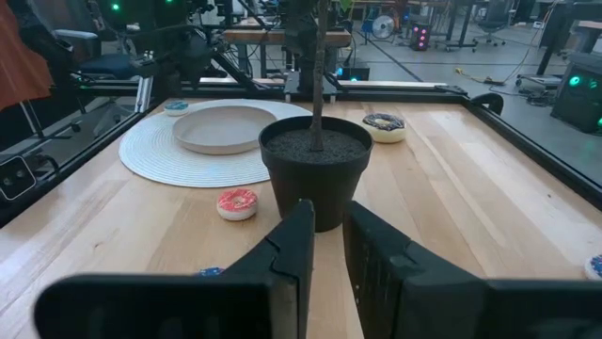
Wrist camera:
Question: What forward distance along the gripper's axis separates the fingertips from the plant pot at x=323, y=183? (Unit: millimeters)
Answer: 172 mm

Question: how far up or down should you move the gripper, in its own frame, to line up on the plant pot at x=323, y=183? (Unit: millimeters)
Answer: down by 59 mm

